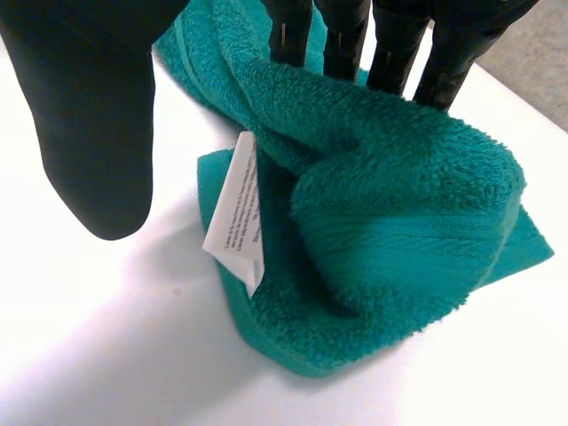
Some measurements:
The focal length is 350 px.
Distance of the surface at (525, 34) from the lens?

23.7in from the camera.

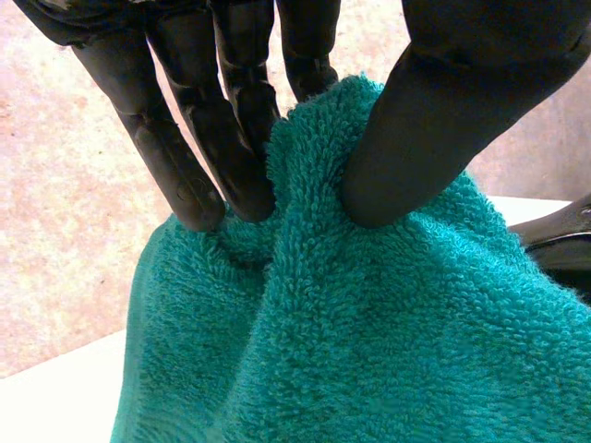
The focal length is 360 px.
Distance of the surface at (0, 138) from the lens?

22.1in from the camera.

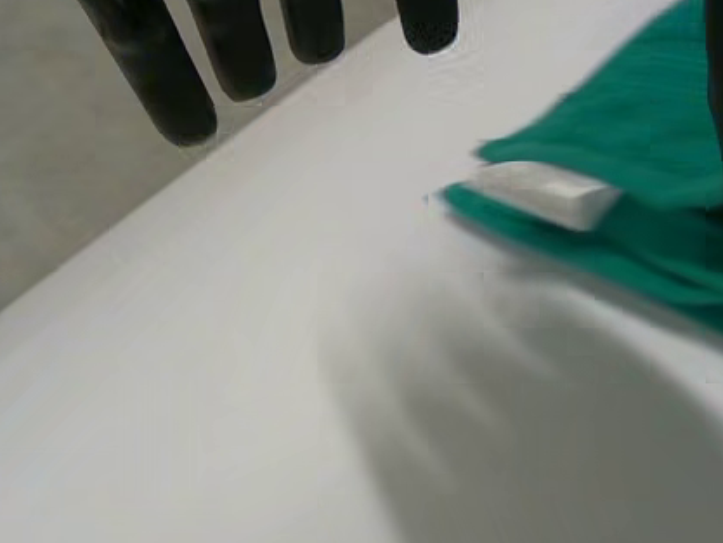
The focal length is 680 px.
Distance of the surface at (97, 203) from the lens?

28.3in from the camera.

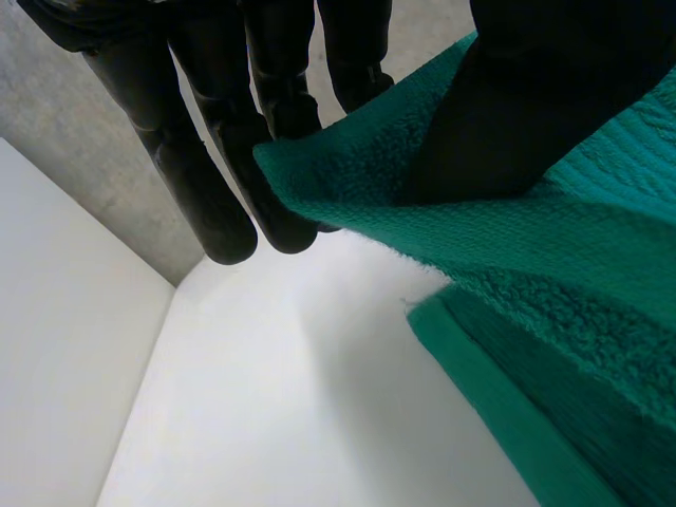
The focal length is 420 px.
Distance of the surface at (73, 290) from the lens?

16.1in from the camera.

